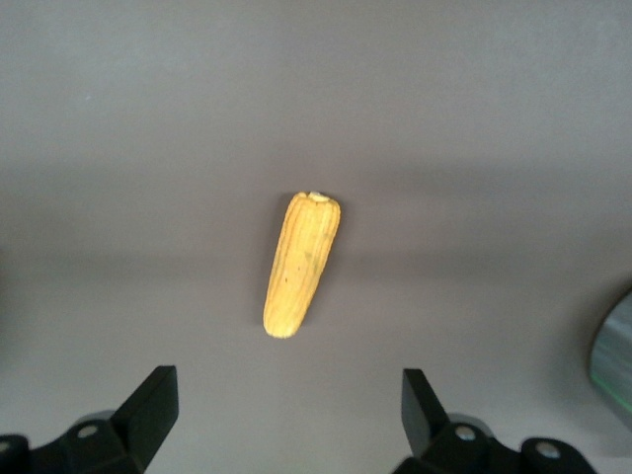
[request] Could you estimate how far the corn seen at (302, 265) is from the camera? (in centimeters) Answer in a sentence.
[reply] From the lens, the corn seen at (302, 265) is about 36.3 cm away.
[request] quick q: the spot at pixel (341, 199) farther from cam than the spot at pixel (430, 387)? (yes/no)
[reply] yes
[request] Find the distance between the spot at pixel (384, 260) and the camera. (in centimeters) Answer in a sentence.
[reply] The depth at the spot at pixel (384, 260) is 40.9 cm.
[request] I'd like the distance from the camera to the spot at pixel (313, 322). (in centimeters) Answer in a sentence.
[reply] In camera coordinates, the spot at pixel (313, 322) has a depth of 43.5 cm.
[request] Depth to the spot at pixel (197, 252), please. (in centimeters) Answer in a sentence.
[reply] Measured from the camera, the spot at pixel (197, 252) is 40.5 cm away.
